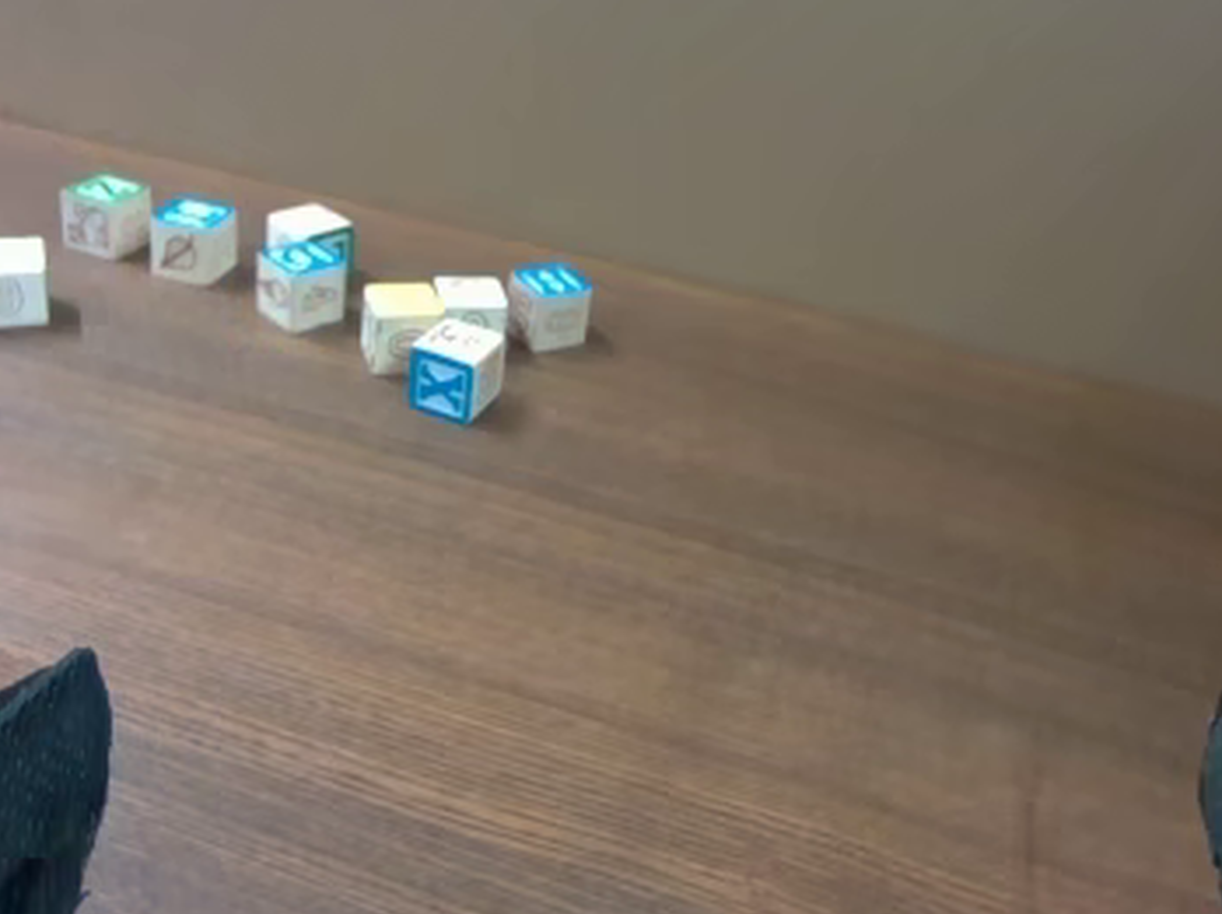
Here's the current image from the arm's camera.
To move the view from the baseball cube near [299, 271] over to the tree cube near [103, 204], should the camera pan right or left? left
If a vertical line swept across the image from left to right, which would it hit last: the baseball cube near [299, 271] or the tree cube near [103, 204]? the baseball cube
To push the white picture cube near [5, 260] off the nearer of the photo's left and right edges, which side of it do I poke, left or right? right
